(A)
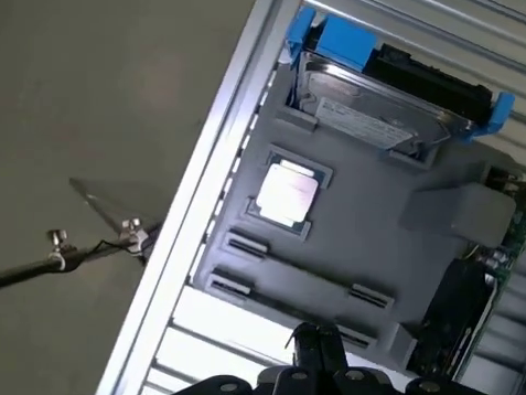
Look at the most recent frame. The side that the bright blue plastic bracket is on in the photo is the right.
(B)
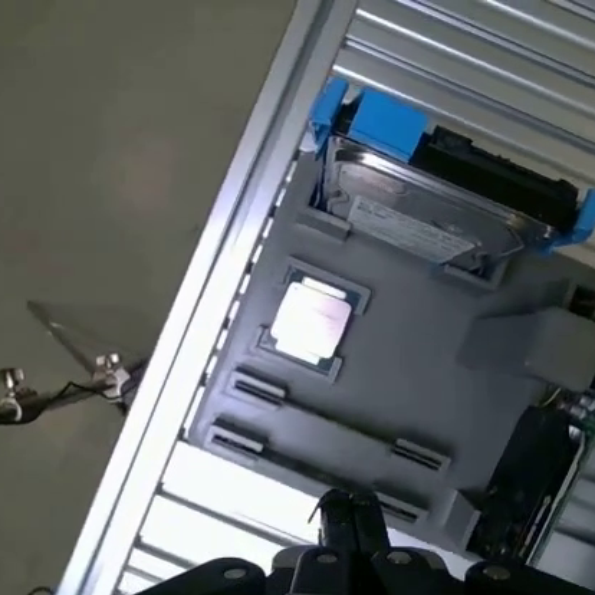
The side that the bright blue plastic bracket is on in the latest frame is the right.
